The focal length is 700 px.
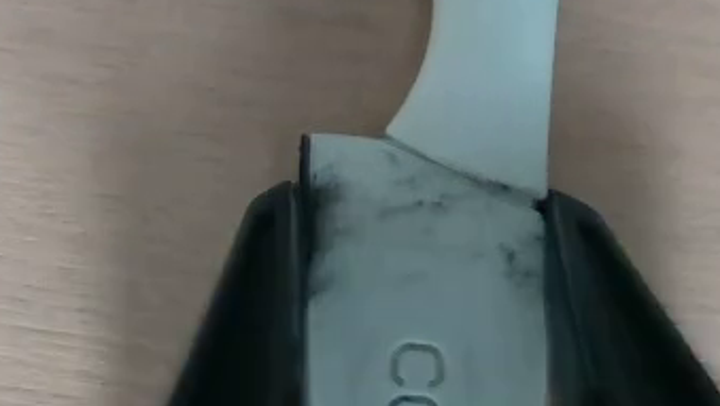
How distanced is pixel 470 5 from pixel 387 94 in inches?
0.95

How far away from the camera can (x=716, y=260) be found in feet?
0.456

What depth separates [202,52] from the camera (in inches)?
5.61

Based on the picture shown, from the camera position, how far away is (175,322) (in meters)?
0.135

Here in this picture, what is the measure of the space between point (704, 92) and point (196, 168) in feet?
0.347

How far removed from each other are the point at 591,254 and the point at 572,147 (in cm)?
3.3

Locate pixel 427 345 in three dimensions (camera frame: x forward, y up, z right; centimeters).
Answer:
(12.1, -2.5, 1.2)

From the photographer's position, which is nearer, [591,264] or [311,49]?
[591,264]

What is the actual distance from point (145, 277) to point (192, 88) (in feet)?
0.128

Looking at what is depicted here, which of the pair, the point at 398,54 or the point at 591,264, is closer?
the point at 591,264

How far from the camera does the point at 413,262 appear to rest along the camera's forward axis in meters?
0.124

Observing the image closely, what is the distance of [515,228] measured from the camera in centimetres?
12.6

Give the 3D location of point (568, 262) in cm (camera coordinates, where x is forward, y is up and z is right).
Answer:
(11.2, -1.0, 3.4)

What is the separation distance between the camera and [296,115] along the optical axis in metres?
0.141

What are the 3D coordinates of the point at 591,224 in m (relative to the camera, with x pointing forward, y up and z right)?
(0.121, -0.004, 0.041)

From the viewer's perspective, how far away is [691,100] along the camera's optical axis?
143mm

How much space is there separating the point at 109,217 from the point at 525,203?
0.264 ft

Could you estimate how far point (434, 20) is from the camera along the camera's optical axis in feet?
0.434

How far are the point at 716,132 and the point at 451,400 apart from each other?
80 mm

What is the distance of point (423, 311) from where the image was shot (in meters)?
0.122

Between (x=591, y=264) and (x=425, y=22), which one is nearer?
(x=591, y=264)
